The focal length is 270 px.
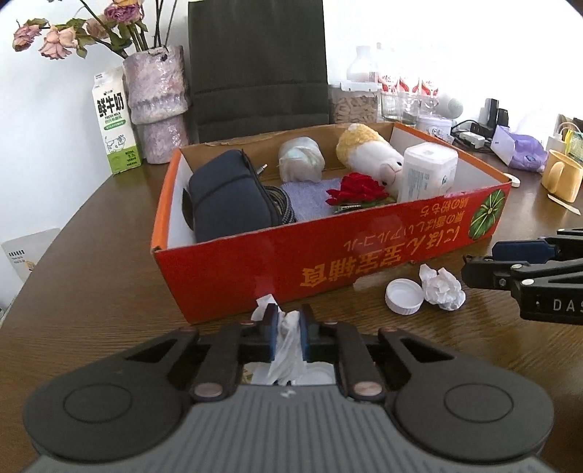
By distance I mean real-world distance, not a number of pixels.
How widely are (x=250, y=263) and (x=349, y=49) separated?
1.943ft

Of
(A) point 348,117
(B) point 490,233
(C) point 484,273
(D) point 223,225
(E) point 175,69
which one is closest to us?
(C) point 484,273

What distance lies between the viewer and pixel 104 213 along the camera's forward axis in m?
0.35

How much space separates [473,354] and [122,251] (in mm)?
348

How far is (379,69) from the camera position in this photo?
500mm

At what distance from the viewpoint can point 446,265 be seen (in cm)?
21.9

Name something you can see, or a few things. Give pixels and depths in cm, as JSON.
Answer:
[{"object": "crumpled white tissue", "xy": [288, 336], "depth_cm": 12.6}, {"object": "glossy red cardboard box", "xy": [328, 261], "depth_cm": 18.3}]

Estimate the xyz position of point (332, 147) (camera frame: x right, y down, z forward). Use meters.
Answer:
(0.063, -0.137, 0.370)

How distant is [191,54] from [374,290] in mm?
492

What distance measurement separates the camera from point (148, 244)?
0.28m

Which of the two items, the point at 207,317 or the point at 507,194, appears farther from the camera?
the point at 507,194

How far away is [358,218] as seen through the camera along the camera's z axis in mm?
167

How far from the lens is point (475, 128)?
1.923ft

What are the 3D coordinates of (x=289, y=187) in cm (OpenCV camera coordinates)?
(0.0, -6.8, 32.7)

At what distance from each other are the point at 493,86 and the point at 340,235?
0.85m

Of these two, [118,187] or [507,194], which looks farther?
[118,187]

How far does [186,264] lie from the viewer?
5.94 inches

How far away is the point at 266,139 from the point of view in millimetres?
344
